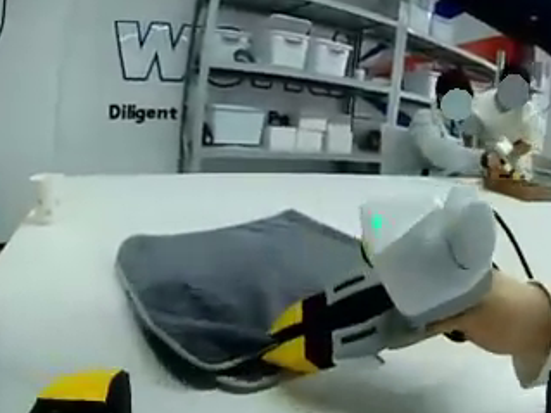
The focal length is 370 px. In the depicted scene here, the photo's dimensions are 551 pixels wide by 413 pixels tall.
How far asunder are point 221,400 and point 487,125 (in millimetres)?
2018

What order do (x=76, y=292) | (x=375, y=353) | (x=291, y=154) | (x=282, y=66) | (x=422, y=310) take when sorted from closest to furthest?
(x=422, y=310) < (x=375, y=353) < (x=76, y=292) < (x=282, y=66) < (x=291, y=154)

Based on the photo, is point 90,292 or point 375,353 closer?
point 375,353

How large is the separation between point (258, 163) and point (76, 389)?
288.7 centimetres

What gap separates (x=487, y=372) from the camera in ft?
0.90

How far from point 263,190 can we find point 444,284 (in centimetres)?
82.6

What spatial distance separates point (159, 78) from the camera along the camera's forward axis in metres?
2.56

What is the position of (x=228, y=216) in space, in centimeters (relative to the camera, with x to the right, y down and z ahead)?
(-9.4, 2.0, 72.9)

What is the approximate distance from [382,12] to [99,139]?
2647 millimetres

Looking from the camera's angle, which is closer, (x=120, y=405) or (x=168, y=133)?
(x=120, y=405)

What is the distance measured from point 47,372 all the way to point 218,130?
7.676 ft

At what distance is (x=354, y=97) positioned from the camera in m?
3.28

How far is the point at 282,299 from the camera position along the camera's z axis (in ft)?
1.28

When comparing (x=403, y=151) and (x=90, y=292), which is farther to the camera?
(x=403, y=151)

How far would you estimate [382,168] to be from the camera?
2.03 metres

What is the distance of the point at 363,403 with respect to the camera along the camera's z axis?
25.0cm

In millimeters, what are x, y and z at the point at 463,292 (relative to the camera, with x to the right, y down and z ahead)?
(106, 50, 185)

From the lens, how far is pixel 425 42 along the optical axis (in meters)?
2.83

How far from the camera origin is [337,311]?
261 mm

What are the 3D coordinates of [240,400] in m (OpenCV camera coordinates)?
(-0.031, 0.147, 0.252)

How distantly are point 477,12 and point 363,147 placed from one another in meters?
2.51

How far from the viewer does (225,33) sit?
221.7 centimetres

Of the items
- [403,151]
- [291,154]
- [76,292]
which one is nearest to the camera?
[76,292]
